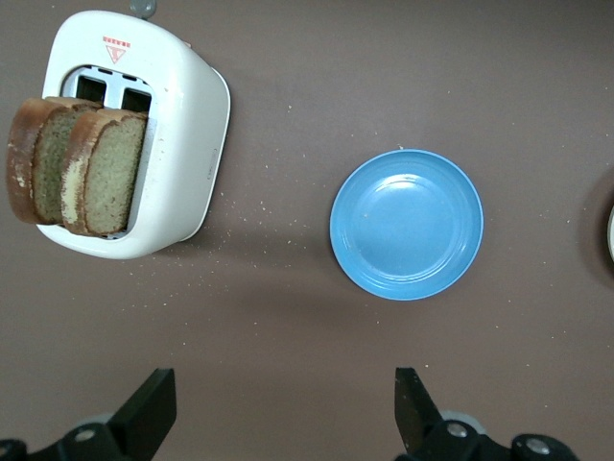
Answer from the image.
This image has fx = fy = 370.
Operator: Is the pixel column number of the blue plate at pixel column 408, row 216 lower than that of the image's centre column?
Robot: no
Operator: If the right half of the photo were blacked out, could you still see the blue plate at pixel column 408, row 216?
Robot: no
Operator: If you covered the right half of this photo with your hand, would most of the bread at pixel column 43, row 122 still be visible?
Robot: yes
Operator: Would the horizontal pixel coordinate of the centre be larger than that of the bread at pixel column 43, row 122?
Robot: yes
